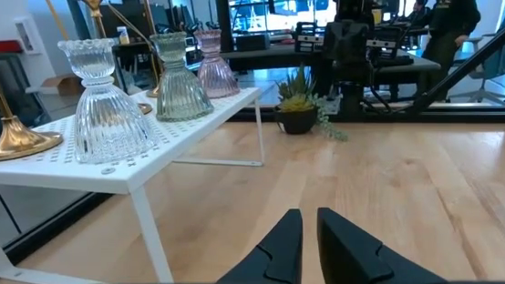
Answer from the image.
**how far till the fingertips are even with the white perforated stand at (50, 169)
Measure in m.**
About 0.120 m.

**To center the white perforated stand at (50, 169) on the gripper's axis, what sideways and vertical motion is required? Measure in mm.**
It's 192 mm to the left and 26 mm down.

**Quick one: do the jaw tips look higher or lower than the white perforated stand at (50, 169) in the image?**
The jaw tips are lower in the image.

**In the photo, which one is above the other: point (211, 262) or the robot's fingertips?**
In the photo, the robot's fingertips are above point (211, 262).

